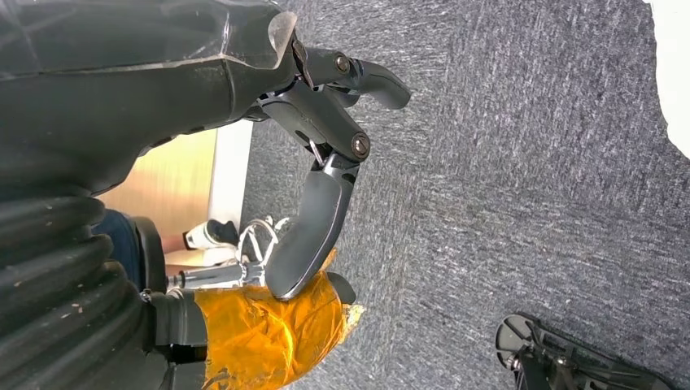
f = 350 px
Point column 205, row 202 appears at a camera distance of 61.1 inches.
Point column 577, row 150 appears at a camera distance of 20.0 inches.
Point column 479, row 184 appears at a camera distance of 24.5 inches.
Point column 136, row 188 appears at a camera distance of 53.7 inches.
Point column 674, row 210 appears at a camera distance of 16.9 inches.
Point column 156, row 159 appears at a camera distance of 54.1 inches.
The image puts point column 548, row 236 at a depth of 21.1 inches.
The straight-line distance between point column 577, row 150 and point column 548, row 236 is 5.3 inches.
